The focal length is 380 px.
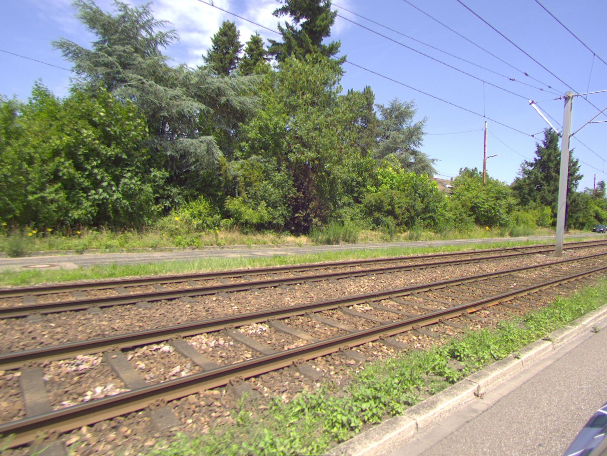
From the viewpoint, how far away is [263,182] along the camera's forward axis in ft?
66.2

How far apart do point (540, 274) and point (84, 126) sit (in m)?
16.5

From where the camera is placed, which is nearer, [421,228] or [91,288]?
[91,288]

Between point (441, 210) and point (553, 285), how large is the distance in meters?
21.8

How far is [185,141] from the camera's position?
705 inches

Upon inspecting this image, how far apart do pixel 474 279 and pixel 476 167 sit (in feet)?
201

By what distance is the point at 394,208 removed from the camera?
26704 millimetres

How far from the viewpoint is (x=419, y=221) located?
29.3 m

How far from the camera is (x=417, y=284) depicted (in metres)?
8.87

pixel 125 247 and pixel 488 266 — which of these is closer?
pixel 488 266

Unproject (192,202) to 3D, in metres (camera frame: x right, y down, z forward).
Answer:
(-5.31, -1.18, 18.00)

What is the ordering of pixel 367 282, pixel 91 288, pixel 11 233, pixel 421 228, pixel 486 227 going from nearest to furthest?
pixel 91 288 < pixel 367 282 < pixel 11 233 < pixel 421 228 < pixel 486 227

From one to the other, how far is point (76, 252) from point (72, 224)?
3445 mm

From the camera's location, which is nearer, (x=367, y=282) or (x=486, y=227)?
(x=367, y=282)

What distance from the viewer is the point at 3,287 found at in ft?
22.9

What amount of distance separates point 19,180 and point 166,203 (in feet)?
19.1

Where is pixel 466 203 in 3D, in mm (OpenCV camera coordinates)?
(14606, -2093, 33508)

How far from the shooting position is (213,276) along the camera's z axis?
879cm

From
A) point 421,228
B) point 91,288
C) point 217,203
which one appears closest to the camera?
point 91,288

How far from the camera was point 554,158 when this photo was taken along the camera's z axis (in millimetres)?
54815

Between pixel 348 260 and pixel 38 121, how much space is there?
14543 mm

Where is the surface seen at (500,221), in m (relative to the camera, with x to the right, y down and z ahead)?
(19.70, -0.59, 37.30)

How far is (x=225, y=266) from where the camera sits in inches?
398
